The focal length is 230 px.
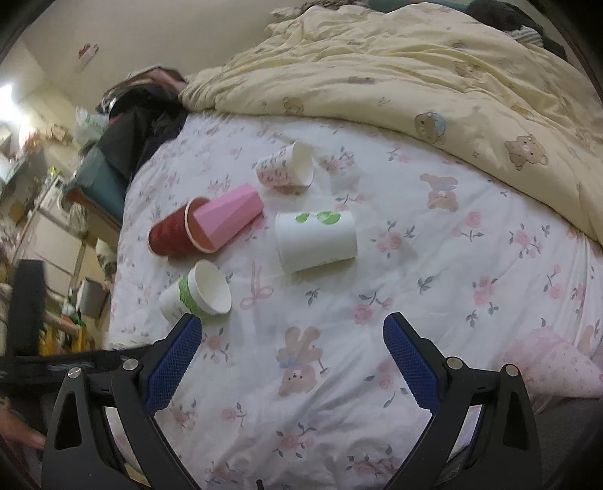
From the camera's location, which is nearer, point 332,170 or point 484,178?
point 484,178

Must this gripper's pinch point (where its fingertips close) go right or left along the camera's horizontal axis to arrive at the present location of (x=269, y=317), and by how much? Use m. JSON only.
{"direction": "left", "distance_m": 0.028}

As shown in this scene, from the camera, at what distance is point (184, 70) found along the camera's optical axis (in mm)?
1062

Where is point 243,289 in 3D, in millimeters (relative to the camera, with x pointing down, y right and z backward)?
(51, -64, -300)

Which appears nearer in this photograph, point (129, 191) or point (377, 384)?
point (377, 384)

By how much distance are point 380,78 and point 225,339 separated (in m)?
0.510

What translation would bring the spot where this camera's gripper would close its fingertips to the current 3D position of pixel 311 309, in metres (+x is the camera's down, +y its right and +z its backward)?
(0.029, 0.021, -0.125)

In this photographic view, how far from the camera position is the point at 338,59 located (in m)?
0.422

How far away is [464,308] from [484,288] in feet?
0.105

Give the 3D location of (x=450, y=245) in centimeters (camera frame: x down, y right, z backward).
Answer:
(-0.6, 17.8, -21.7)

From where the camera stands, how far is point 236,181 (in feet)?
1.408

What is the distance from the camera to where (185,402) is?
237 mm

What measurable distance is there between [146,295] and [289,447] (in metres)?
0.349

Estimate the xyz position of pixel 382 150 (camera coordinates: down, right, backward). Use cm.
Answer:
(-15.3, 13.9, -31.3)

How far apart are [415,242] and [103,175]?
0.775 metres

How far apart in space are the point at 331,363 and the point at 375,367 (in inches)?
1.75

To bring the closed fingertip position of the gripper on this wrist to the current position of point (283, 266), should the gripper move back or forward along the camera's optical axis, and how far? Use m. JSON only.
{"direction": "forward", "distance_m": 0.117}

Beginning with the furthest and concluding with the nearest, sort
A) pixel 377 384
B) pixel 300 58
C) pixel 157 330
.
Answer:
pixel 300 58 > pixel 157 330 > pixel 377 384

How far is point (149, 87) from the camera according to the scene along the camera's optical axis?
0.785 m

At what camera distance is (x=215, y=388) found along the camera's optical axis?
241 mm

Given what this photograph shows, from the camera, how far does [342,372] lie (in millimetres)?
203

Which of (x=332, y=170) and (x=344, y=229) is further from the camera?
(x=332, y=170)

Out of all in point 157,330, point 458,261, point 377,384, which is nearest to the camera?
point 377,384

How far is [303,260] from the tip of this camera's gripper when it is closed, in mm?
118

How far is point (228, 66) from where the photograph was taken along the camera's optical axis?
3.022 feet

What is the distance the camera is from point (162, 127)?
2.789 ft

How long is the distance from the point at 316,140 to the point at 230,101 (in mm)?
354
